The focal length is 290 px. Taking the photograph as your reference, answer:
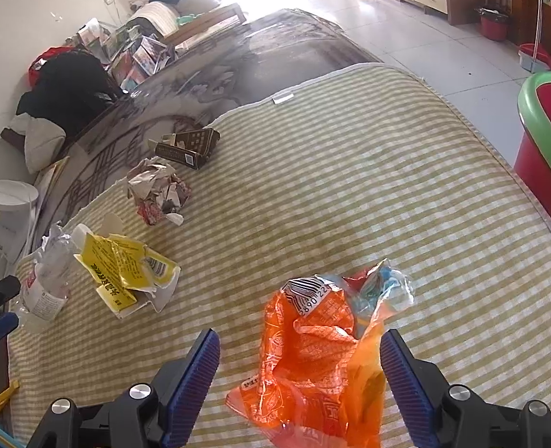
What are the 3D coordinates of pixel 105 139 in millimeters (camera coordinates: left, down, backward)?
(348, -182, -513)

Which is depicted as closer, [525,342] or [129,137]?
[525,342]

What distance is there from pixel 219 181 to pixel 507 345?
0.281 metres

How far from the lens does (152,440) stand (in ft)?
0.180

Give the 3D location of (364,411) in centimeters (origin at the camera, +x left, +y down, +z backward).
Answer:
(-4.2, 9.0, -11.6)

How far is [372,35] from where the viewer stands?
178.4 cm

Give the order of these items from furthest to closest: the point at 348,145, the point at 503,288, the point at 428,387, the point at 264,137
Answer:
the point at 264,137 → the point at 348,145 → the point at 503,288 → the point at 428,387

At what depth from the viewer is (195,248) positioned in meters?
0.257

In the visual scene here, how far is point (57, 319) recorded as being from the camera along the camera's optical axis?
0.992 ft

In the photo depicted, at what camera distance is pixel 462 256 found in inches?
6.57

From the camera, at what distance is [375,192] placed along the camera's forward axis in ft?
0.712

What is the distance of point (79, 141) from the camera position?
2.010ft

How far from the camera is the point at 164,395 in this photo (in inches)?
2.81

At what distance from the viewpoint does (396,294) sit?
0.492 ft

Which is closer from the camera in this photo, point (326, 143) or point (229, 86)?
point (326, 143)

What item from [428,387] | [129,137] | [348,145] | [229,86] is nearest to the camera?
[428,387]

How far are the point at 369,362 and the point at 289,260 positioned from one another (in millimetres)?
102

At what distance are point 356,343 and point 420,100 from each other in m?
0.248

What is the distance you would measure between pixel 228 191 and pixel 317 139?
9.7 cm

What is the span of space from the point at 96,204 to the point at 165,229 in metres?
0.186

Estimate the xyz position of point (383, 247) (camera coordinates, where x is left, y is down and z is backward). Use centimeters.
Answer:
(-7.4, 1.5, -19.3)

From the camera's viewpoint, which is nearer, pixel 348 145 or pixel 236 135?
pixel 348 145
